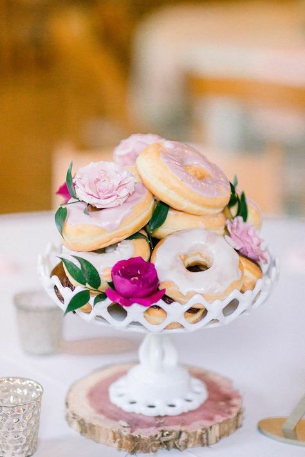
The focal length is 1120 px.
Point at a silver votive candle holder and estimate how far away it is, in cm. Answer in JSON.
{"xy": [38, 322], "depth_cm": 128.3}
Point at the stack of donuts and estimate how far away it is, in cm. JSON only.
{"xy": [176, 236], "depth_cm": 109.3}
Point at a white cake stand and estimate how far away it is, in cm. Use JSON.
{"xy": [156, 345], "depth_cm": 115.1}
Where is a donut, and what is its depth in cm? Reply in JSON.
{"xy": [183, 178], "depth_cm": 109.5}
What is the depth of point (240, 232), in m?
1.138
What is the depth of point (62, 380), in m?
1.225
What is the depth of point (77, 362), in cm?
127.0
